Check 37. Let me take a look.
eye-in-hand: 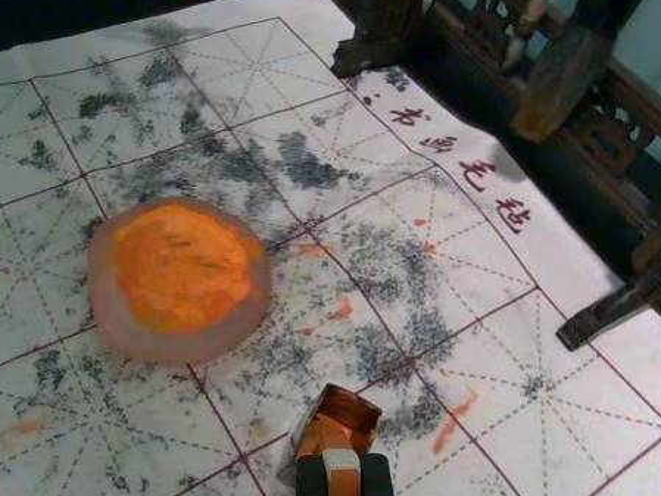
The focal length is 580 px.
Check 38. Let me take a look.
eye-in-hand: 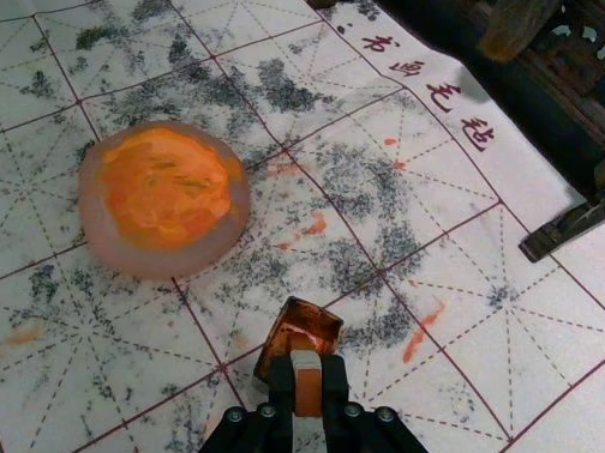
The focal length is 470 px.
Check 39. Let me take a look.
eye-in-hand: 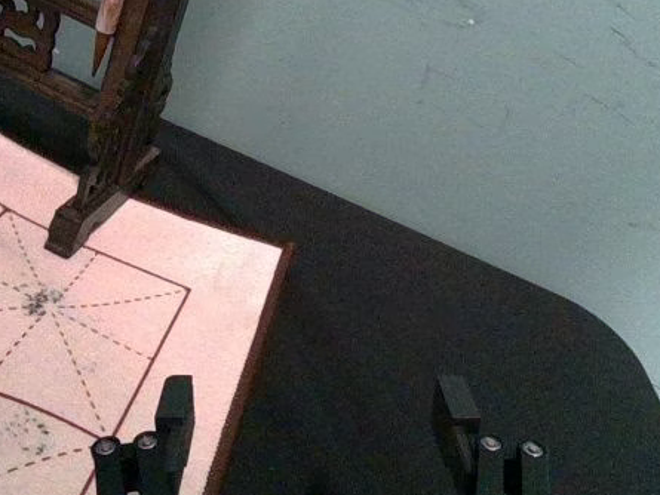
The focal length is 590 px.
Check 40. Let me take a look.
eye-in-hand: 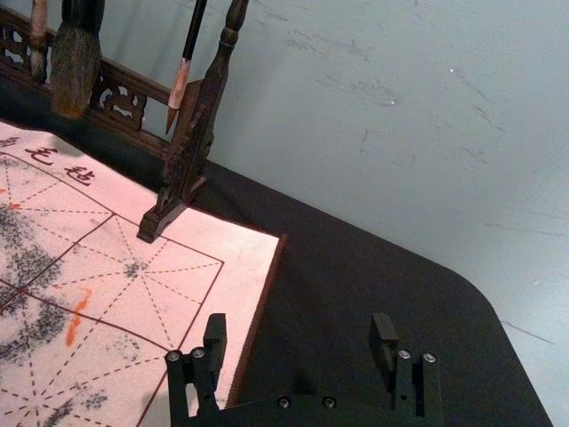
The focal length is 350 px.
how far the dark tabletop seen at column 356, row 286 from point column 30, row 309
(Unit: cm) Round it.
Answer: around 26 cm
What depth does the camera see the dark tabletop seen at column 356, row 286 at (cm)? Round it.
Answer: around 34 cm
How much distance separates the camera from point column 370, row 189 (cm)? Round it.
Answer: around 42 cm
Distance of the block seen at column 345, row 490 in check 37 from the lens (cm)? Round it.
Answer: around 14 cm
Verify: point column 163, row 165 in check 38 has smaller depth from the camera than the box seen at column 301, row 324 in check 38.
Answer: no
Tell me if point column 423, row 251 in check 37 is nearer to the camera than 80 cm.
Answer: yes
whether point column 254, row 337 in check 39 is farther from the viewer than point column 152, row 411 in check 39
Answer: yes
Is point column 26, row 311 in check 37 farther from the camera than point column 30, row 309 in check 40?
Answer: yes
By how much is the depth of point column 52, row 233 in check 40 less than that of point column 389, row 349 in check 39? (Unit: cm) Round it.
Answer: 8 cm
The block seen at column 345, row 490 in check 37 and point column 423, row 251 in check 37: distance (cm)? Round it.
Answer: around 21 cm
